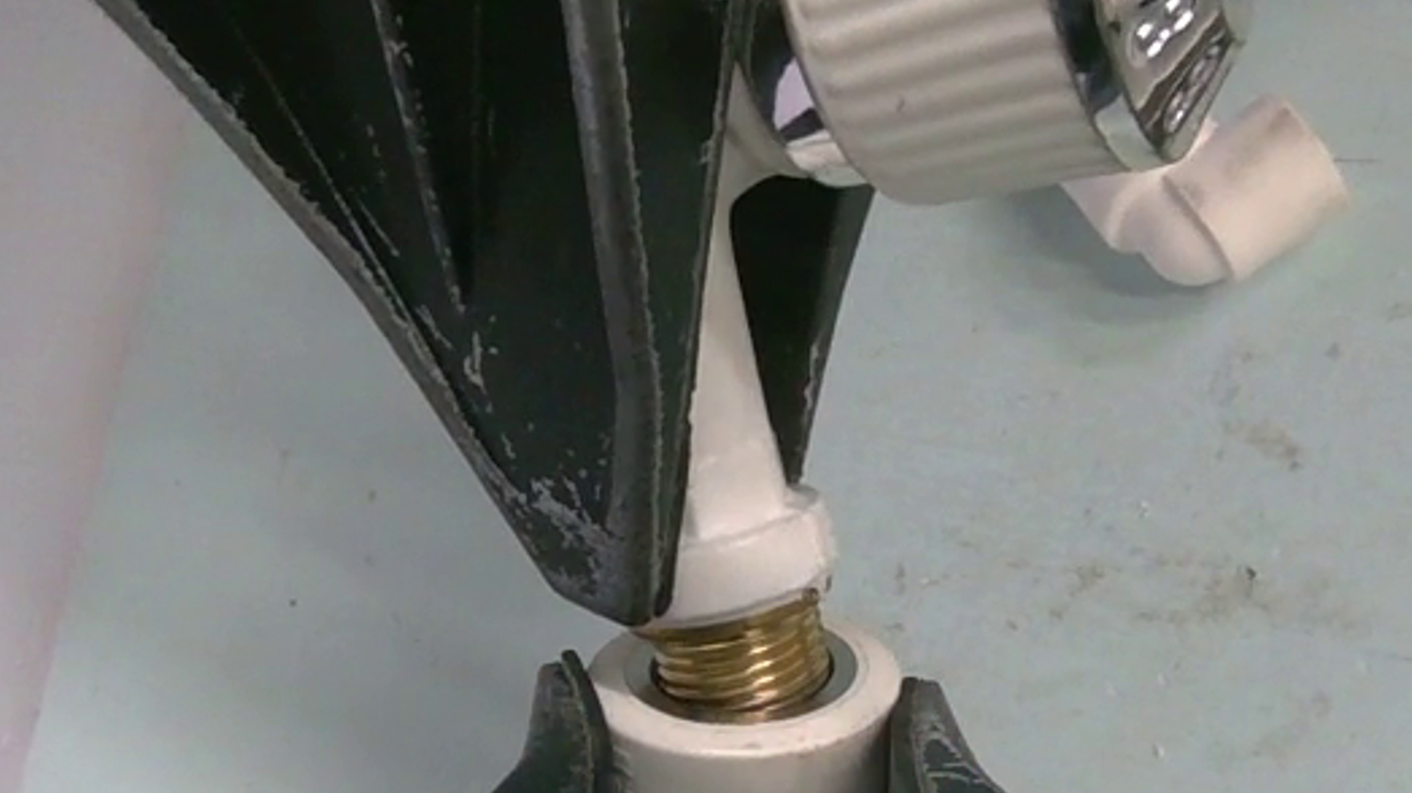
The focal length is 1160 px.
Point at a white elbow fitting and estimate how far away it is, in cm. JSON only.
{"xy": [1210, 214], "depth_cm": 26.9}
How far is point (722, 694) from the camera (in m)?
0.13
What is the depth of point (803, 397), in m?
0.14
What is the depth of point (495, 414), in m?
0.12
